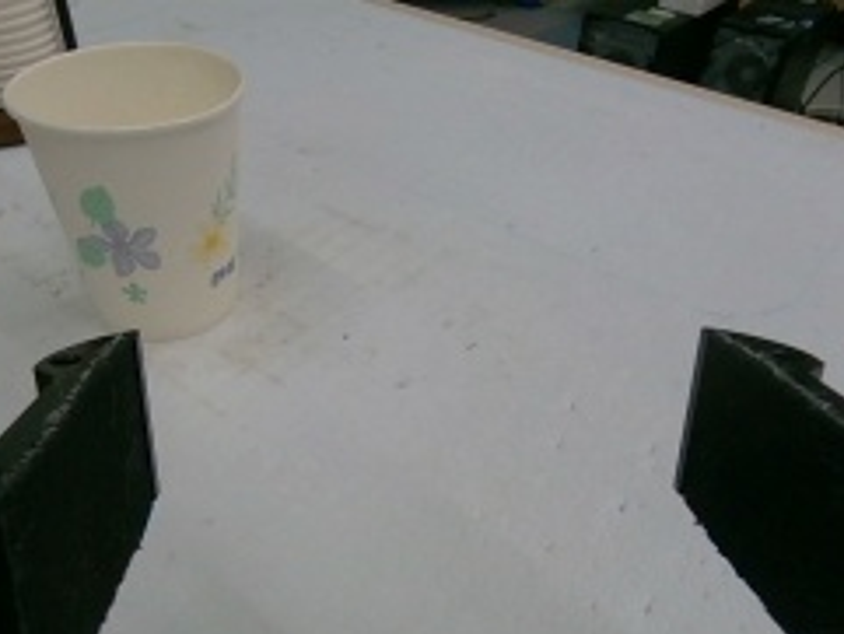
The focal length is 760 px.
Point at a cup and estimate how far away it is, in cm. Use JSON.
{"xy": [71, 96], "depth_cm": 25.1}
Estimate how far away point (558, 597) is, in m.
0.20
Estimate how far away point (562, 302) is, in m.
0.29
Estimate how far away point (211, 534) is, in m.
0.21
